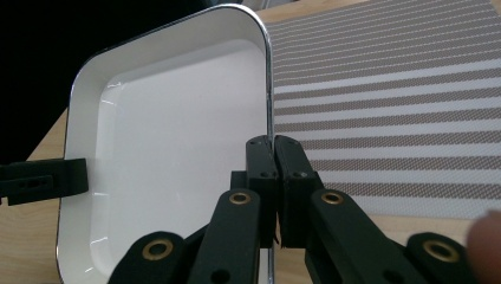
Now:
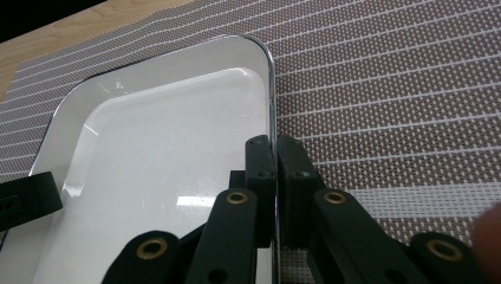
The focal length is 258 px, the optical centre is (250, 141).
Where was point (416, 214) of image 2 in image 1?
[380, 81]
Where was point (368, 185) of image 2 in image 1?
[364, 76]
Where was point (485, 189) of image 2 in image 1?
[403, 73]
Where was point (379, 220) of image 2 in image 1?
[367, 84]
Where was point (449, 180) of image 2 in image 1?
[393, 72]
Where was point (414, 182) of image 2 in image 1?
[381, 74]
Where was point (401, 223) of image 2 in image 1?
[375, 84]
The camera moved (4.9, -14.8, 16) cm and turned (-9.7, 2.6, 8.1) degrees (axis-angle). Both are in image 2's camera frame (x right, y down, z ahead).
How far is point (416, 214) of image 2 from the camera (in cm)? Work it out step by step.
Same point in image 1: (380, 81)
Lens distortion: small
With the camera's turn undone = (380, 81) rotated by (9.7, -2.6, -8.1) degrees = (360, 16)
Disparity in y = 16 - 214 = -198 px
Pixels from centre = 16 - 141 = -125 px
Depth = (focal length · move down - pixels from centre · move ahead) / disparity = (258 · (-14.8) - (-125) · 16) / (-198) = (-3818.4 - (-2000)) / (-198) = -1818.4 / (-198) = 9.2 cm
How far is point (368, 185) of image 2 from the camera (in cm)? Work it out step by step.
Same point in image 1: (364, 76)
Lens distortion: small
With the camera's turn undone = (364, 76) rotated by (9.7, -2.6, -8.1) degrees = (343, 13)
Disparity in y = 13 - 185 = -172 px
Pixels from centre = 13 - 141 = -128 px
Depth = (focal length · move down - pixels from centre · move ahead) / disparity = (258 · (-14.8) - (-128) · 16) / (-172) = (-3818.4 - (-2048)) / (-172) = -1770.4 / (-172) = 10.3 cm
